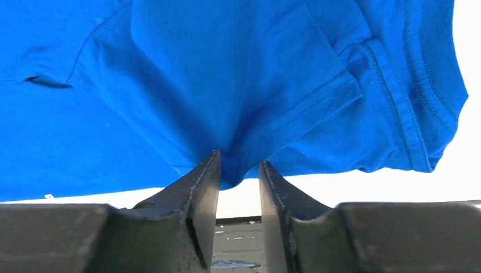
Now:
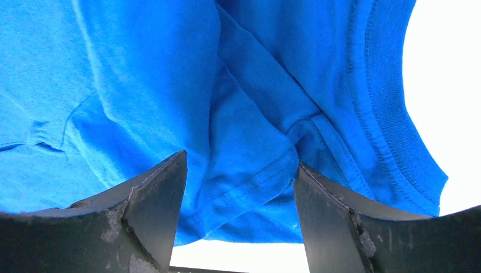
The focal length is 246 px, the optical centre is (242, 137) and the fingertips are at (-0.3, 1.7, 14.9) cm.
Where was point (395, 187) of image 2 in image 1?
[425, 105]
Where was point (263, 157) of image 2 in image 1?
[312, 81]
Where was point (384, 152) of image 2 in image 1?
[420, 73]
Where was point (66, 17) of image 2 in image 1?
out of view
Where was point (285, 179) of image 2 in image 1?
[334, 101]
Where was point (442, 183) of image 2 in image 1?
[464, 101]
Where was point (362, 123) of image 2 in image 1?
[406, 45]
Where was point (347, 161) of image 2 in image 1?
[396, 84]
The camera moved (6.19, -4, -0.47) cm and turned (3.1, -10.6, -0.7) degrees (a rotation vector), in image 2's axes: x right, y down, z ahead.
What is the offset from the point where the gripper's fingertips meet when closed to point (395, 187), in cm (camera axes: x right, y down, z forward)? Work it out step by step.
In image 1: (425, 105)
Lens distortion: small
With the camera's turn undone = (425, 105) rotated by (-3.1, 10.6, 0.7) degrees = (507, 117)
Shift in x = 507 - 395 = 112 px
Pixels from centre = 507 - 242 = 265 px
Depth = (focal length × move right - pixels from centre × move ahead) / shift = (246 × 6.19 - 265 × (-0.47)) / 112 = (1522.74 - (-124.55)) / 112 = 1647.29 / 112 = 14.7 cm
Right of the camera = (x - centre x) × depth / focal length = (395 - 242) × 14.7 / 246 = 9.1 cm
Down from the camera = (y - centre y) × depth / focal length = (187 - 137) × 14.7 / 246 = 3.0 cm
From the fingertips = (right, down, depth) - fingertips = (9.1, 3.0, 14.7) - (-0.3, 1.7, 14.9) = (9.4, 1.3, -0.2) cm
If I closed now, would that point be between the fingertips? no
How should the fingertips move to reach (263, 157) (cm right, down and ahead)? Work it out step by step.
In image 1: (312, 81)
Lens distortion: small
With the camera's turn undone = (312, 81) rotated by (-3.1, 10.6, 0.7) degrees = (364, 92)
Shift in x = 364 - 263 = 101 px
Pixels from centre = 364 - 242 = 122 px
Depth = (focal length × move right - pixels from centre × move ahead) / shift = (246 × 6.19 - 122 × (-0.47)) / 101 = (1522.74 - (-57.34)) / 101 = 1580.08 / 101 = 15.6 cm
Right of the camera = (x - centre x) × depth / focal length = (263 - 242) × 15.6 / 246 = 1.3 cm
Down from the camera = (y - centre y) × depth / focal length = (157 - 137) × 15.6 / 246 = 1.3 cm
From the fingertips = (right, down, depth) - fingertips = (1.3, 1.3, 15.6) - (-0.3, 1.7, 14.9) = (1.6, -0.4, 0.7) cm
If I closed now, would that point be between the fingertips? maybe
